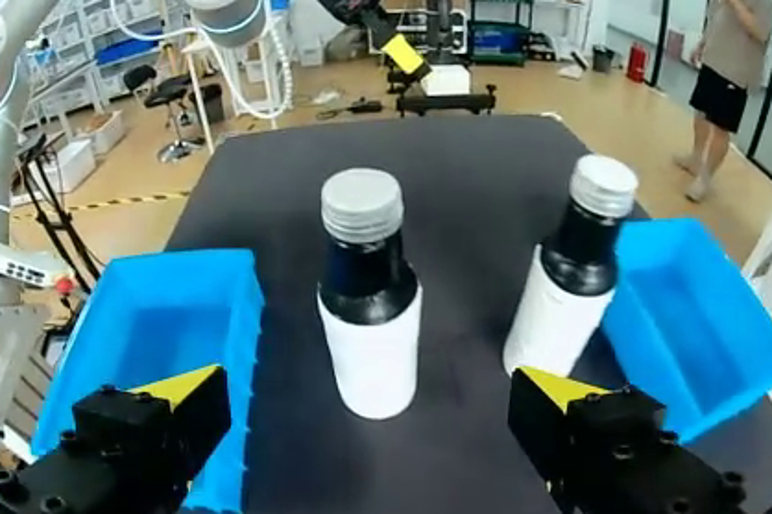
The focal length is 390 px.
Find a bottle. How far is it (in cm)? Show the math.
Pixel: (368, 289)
Endpoints: (318, 293), (422, 293)
Size in the image = 422 - 318 = 104 px
True size ≈ 5.9 cm
Distance from the camera = focal length · true size / size in the image = 390 · 5.9 / 104 = 22.1 cm
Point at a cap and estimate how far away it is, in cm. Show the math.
Pixel: (361, 196)
Endpoints: (322, 206), (403, 206)
Size in the image = 403 - 322 = 81 px
True size ≈ 3.9 cm
Distance from the camera = focal length · true size / size in the image = 390 · 3.9 / 81 = 18.8 cm
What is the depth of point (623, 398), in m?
0.072
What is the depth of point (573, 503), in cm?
6.3
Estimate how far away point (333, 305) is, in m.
0.217
